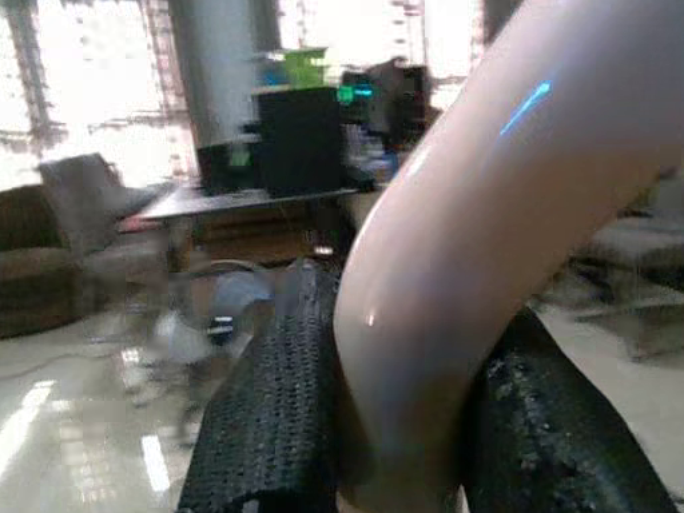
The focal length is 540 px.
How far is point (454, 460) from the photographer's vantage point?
0.075m

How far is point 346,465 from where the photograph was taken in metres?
0.075

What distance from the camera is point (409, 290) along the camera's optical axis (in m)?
0.065

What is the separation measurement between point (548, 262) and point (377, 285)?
0.021 meters

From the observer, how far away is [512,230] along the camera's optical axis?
0.203ft

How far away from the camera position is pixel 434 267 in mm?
64

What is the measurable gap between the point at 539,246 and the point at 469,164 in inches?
0.49

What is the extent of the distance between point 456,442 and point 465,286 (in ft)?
0.076

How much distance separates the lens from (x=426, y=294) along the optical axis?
0.064 meters

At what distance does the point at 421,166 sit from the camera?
0.068 m

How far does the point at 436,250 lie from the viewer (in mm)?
64

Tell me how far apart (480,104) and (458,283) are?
2.1 cm

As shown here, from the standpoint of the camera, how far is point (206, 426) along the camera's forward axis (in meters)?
0.067

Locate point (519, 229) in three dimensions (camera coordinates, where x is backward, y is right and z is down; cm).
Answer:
(-6.2, 2.0, -0.3)

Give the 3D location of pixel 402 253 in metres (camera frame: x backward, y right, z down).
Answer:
(-0.066, 0.007, 0.000)

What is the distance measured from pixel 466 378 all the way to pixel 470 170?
0.085 feet

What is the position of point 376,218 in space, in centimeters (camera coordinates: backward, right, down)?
(-7.3, 0.5, -0.5)
